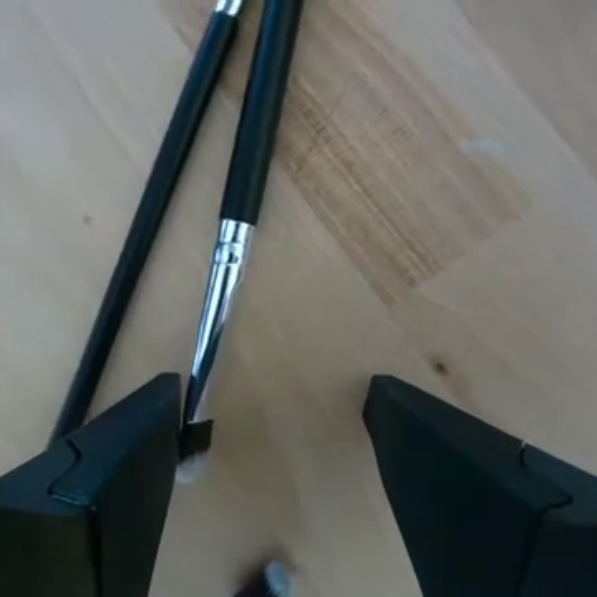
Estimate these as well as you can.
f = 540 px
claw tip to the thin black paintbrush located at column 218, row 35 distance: 7.0 centimetres.
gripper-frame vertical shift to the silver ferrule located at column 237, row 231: 3.4 centimetres up.
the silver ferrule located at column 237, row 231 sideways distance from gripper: 0.8 centimetres left.
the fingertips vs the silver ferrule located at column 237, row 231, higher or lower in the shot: Lower.
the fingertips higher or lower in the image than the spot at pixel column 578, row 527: Higher.
